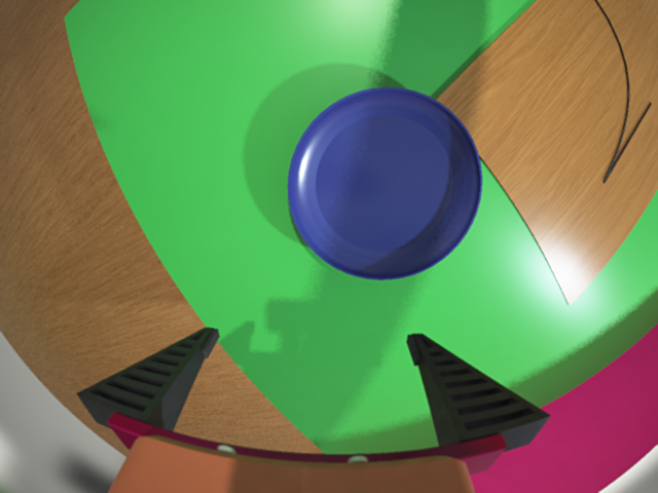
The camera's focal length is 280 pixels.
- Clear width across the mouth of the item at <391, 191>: 15.0 cm
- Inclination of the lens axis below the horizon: 65 deg
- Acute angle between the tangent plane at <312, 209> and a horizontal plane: 24 deg
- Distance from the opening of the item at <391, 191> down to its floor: 1.6 cm
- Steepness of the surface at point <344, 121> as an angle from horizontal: 22 deg
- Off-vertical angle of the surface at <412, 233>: 90 deg
